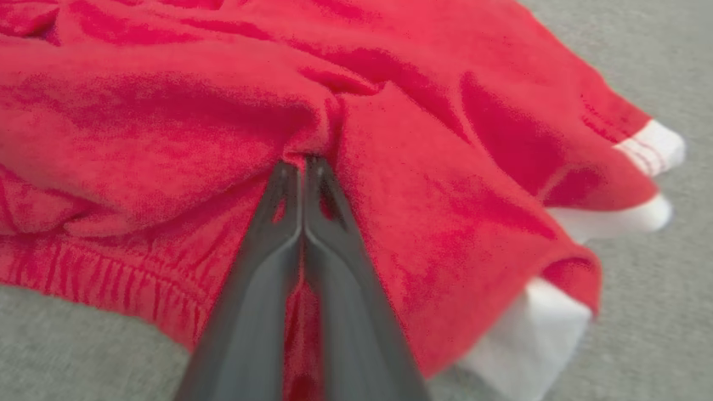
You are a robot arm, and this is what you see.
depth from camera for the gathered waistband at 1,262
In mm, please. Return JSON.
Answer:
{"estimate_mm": 111}
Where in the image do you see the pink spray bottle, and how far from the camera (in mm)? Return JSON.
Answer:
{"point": null, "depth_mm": null}
